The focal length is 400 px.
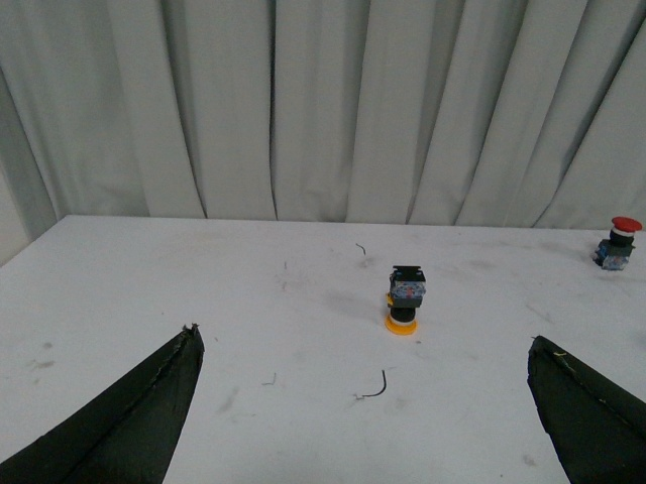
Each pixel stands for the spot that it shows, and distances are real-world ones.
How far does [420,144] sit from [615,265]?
0.35 m

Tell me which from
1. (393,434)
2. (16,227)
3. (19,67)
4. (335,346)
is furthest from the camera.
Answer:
(16,227)

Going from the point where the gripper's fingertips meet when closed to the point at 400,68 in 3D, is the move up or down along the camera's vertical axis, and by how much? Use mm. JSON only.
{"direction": "up", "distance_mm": 263}

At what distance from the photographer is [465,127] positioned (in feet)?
1.96

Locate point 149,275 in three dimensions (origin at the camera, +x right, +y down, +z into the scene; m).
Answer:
(-0.242, 0.039, 0.557)

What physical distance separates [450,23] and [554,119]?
0.21 meters

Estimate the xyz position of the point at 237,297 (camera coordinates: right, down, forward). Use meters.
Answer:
(-0.112, 0.065, 0.523)

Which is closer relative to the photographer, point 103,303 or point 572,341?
point 572,341

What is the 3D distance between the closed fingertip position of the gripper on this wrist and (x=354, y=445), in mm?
294

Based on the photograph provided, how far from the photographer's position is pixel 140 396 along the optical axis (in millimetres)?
73

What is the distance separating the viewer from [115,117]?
0.59 meters

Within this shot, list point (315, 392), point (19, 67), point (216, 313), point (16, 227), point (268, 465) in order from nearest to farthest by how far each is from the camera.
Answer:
1. point (268, 465)
2. point (315, 392)
3. point (216, 313)
4. point (19, 67)
5. point (16, 227)

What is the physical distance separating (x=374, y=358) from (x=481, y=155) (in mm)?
366

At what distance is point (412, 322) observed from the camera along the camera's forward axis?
47.1cm

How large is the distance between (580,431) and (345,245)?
22.13 inches

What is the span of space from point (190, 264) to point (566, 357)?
55.3cm

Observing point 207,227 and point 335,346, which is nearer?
point 335,346

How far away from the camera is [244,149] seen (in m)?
0.62

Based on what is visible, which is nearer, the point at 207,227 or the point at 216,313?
the point at 216,313

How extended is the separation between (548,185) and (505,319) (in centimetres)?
28.0

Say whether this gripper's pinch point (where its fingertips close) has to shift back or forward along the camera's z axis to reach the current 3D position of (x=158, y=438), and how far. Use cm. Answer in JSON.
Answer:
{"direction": "back", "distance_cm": 2.1}

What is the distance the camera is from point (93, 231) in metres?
0.66

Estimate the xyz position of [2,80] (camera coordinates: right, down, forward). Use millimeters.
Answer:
(-450, -235, 559)

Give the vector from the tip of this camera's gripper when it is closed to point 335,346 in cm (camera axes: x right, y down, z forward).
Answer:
(0.4, 9.0, 35.3)

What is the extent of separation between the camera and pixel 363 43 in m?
0.53

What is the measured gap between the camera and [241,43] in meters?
0.53

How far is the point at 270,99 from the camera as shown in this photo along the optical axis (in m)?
0.57
